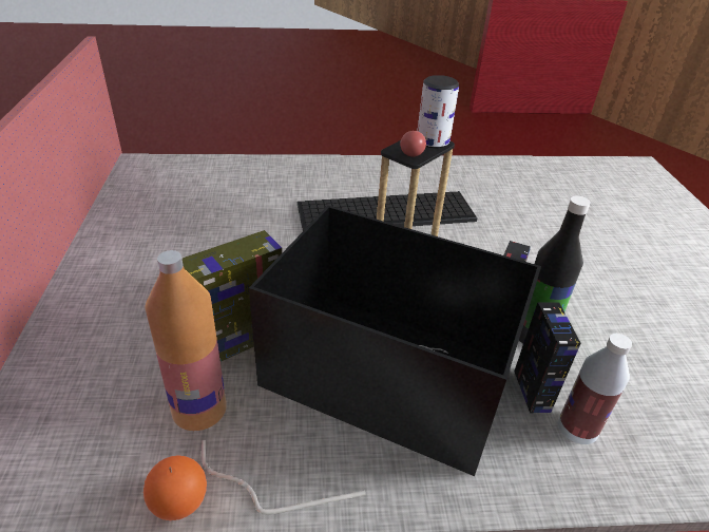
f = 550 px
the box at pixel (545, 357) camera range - 86.4 cm.
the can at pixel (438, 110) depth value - 102.7 cm.
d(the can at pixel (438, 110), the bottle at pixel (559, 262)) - 35.3 cm.
